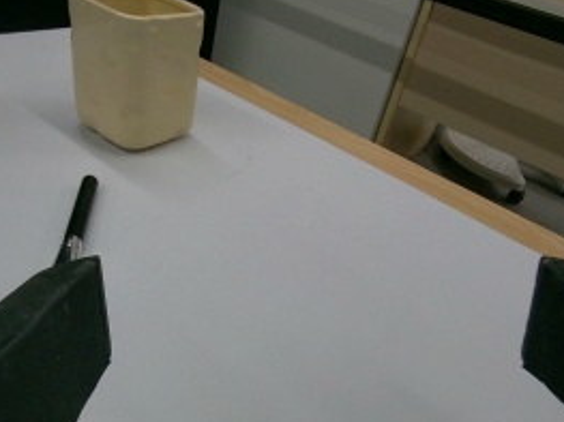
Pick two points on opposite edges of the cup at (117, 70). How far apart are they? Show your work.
Physical size ≈ 9.8 cm
Edges: (73, 70), (198, 70)
Size in the image = 198 − 73 = 125 px
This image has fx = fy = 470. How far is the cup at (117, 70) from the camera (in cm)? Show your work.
Depth = focal length × physical size / size in the image = 470 × 9.8 / 125 = 36.8 cm
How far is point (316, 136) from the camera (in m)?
0.526
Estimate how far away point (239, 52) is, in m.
1.792
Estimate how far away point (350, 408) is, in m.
0.240
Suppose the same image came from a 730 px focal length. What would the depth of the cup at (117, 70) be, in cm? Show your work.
Depth = focal length × physical size / size in the image = 730 × 9.8 / 125 = 57.2 cm
